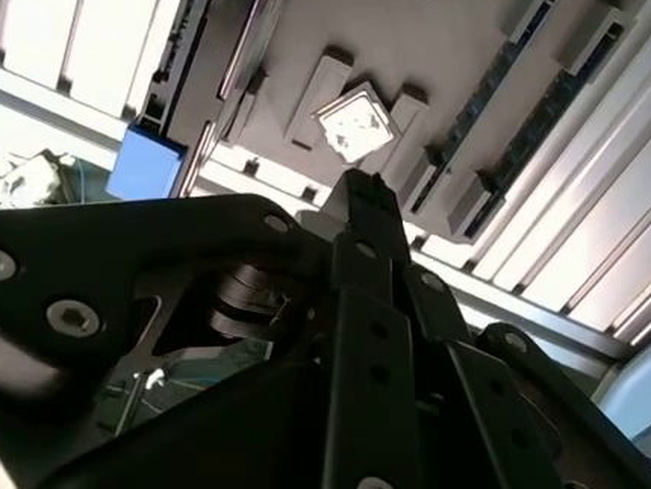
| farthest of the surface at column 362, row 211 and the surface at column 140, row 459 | the surface at column 362, row 211 |
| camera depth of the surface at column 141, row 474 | 6.3 cm |
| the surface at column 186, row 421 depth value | 7.2 cm |
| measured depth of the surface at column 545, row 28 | 31.4 cm |
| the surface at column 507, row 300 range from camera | 42.0 cm |
